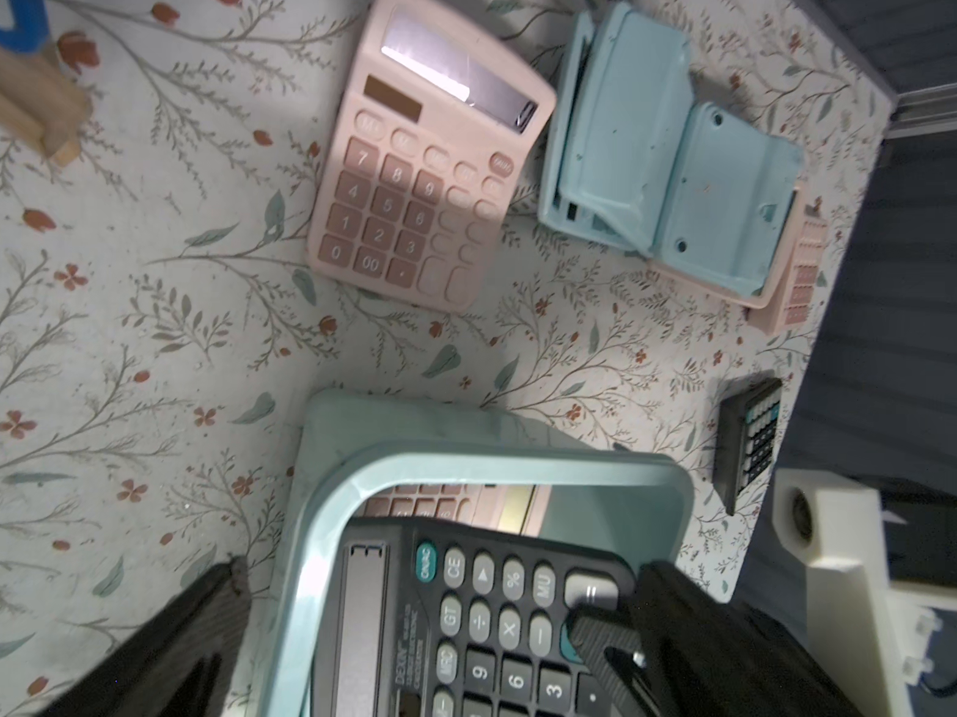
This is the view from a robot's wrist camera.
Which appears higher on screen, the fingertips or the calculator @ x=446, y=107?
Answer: In the photo, the calculator @ x=446, y=107 appears higher than the fingertips.
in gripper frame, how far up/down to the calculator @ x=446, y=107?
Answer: Shift 0.098 meters up.
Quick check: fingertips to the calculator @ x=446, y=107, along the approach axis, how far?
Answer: 0.209 meters in the pointing direction.
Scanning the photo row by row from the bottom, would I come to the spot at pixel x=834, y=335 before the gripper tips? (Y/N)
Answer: N.
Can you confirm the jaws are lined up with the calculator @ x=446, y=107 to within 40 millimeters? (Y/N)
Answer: N
